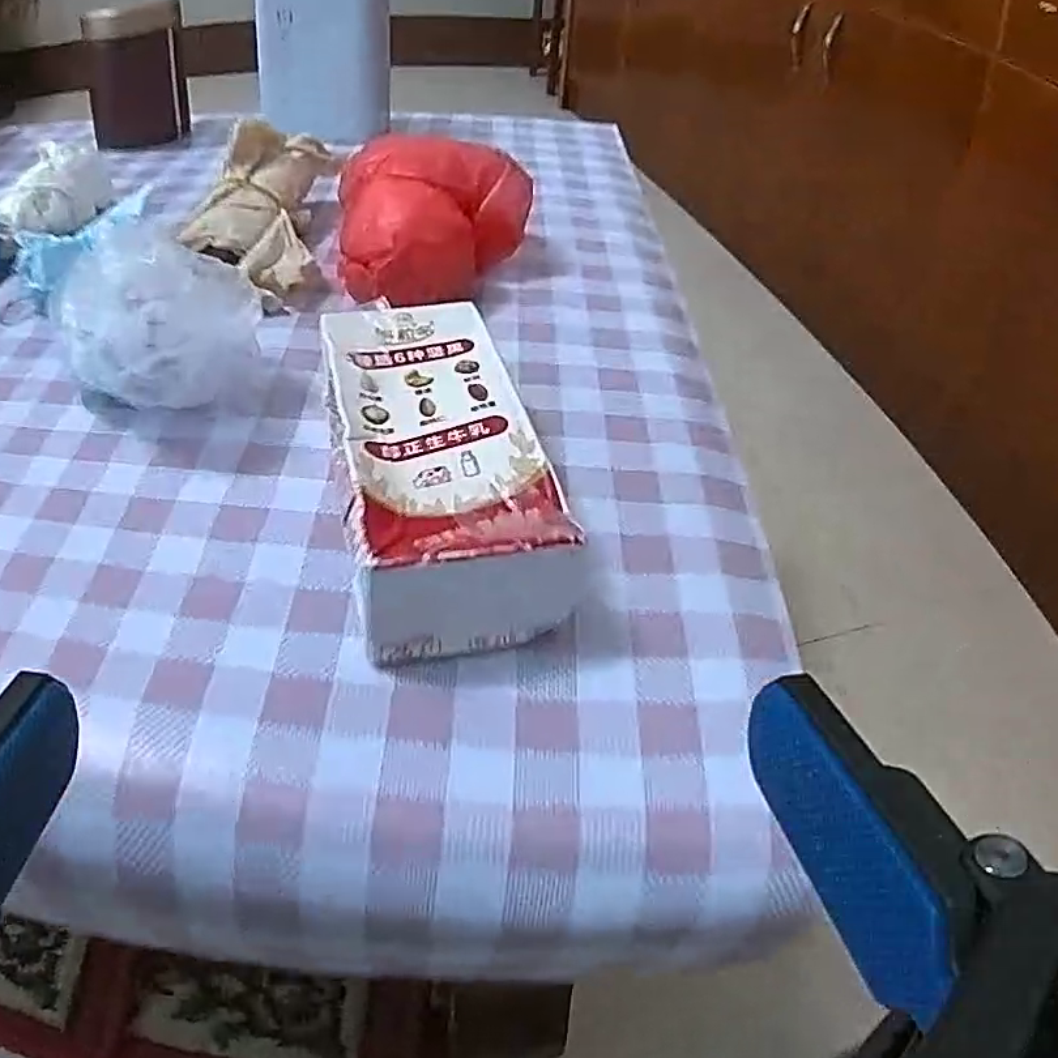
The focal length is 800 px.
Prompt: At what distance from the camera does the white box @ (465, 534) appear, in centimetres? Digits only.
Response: 17.8

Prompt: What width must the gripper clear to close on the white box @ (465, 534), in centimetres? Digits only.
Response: 4.8

